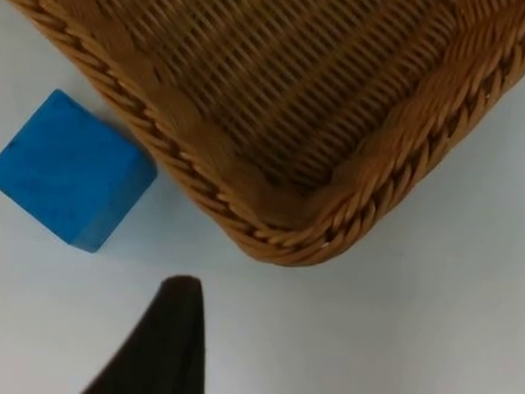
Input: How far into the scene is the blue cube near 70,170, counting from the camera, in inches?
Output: 11.9 inches
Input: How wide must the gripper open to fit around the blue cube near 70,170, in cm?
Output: 6.3 centimetres
